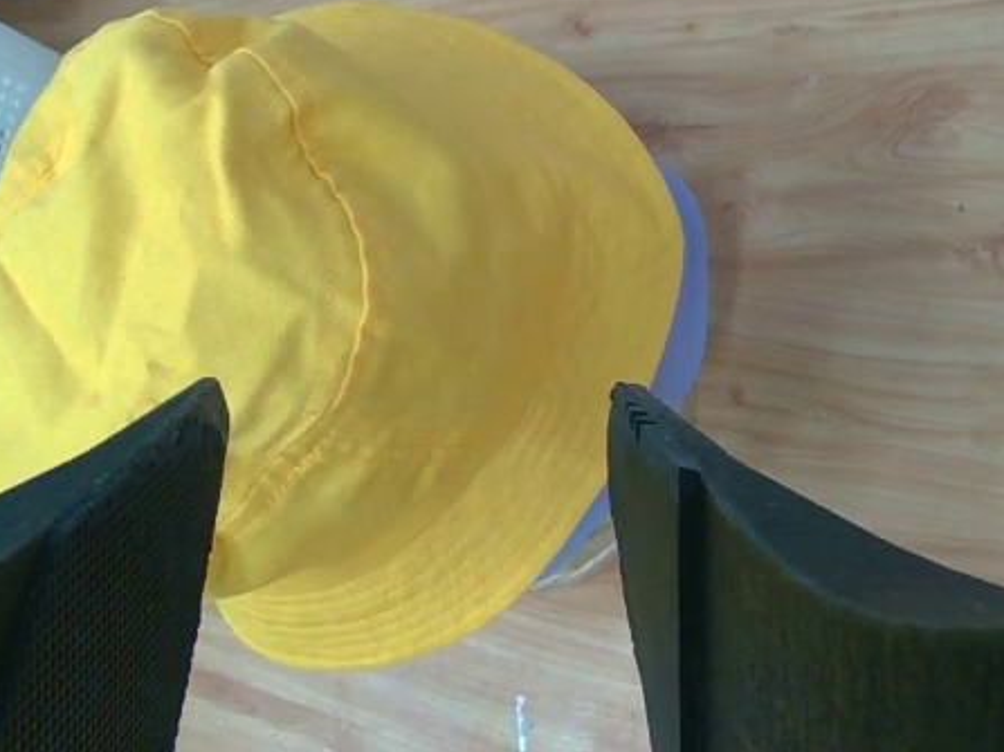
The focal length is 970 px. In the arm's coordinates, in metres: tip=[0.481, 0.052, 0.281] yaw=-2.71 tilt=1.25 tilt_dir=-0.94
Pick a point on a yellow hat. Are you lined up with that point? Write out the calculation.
Yellow hat: pixel (331, 209)
Where the gripper would land if it went straight down: (798, 529)
Offset right in the picture ≈ -0.050 m
Offset up in the picture ≈ 0.058 m
Picture right, in the arm's axes = (cos(yaw), sin(yaw)) = (cos(-2.71), sin(-2.71)) = (-0.908, -0.418)
Picture up, in the arm's axes = (-sin(yaw), cos(yaw)) = (0.418, -0.908)
Move = offset right × picture right + offset up × picture up = -0.050 × (-0.908, -0.418) + 0.058 × (0.418, -0.908) = (0.070, -0.032) m
New position = tip + move = (0.481, 0.052) + (0.070, -0.032) = (0.551, 0.020) m
Length of the move = √(0.070² + (-0.032)²) = 0.077 m
Lined up (within 0.02 m)? 0.077 ≥ 0.02, so no
